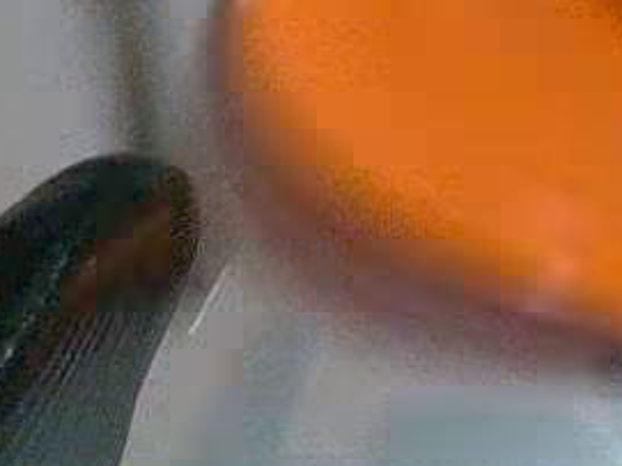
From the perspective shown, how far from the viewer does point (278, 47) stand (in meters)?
0.243

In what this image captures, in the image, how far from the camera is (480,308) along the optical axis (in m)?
0.206

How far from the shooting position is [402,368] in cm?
19.3

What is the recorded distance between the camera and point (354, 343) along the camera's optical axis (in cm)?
19.5

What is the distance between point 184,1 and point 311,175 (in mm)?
79

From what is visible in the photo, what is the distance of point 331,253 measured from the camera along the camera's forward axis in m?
0.210

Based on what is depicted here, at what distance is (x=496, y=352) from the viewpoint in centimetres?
19.9

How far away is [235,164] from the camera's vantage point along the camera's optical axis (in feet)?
0.734

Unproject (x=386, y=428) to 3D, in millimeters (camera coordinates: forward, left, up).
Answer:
(183, -15, -37)

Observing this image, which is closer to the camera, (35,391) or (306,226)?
(35,391)

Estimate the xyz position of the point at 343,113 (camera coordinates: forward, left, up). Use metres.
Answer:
(0.233, -0.008, 0.030)

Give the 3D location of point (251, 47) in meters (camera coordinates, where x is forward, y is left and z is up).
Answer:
(0.243, 0.015, 0.049)

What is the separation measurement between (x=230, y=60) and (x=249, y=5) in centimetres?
1.8

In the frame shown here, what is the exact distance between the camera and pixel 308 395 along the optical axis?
185 mm

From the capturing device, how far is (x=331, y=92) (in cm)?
23.7

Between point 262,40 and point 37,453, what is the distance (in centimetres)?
18.5

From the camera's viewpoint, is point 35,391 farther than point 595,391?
No

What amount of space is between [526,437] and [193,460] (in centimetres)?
6.5
